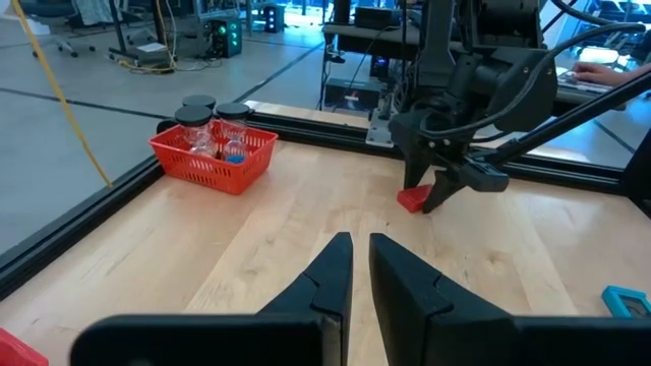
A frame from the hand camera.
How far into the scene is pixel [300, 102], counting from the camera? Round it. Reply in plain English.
Looks like 3.2 m.
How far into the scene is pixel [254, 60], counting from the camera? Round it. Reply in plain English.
Looks like 4.4 m.
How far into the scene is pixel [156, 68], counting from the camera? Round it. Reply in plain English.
Looks like 3.7 m.
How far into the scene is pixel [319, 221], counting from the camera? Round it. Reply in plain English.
Looks like 0.4 m.
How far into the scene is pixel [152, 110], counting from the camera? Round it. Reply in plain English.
Looks like 2.8 m.
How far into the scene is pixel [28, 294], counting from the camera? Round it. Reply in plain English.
Looks like 0.3 m.
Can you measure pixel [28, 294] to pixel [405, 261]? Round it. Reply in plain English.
Looks like 0.4 m.
